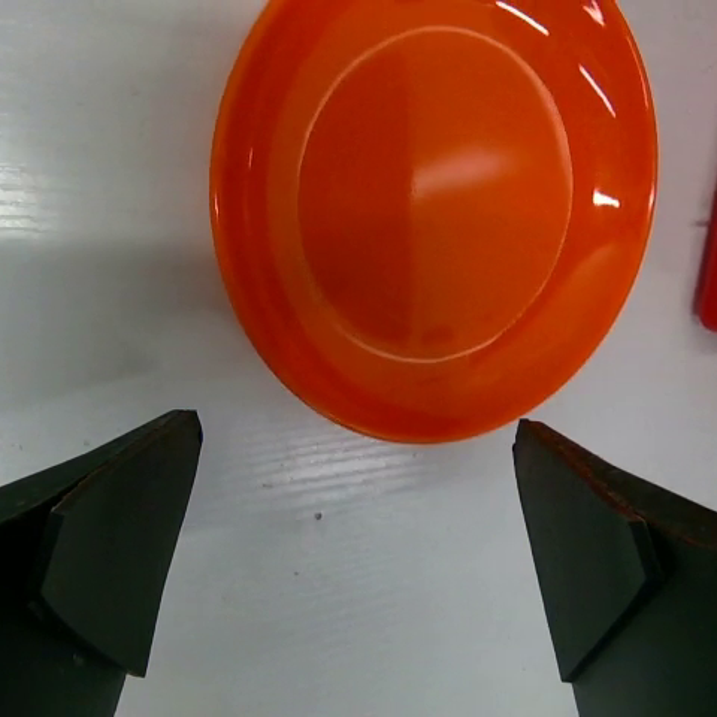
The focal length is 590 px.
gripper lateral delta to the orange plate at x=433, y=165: right by 2 cm
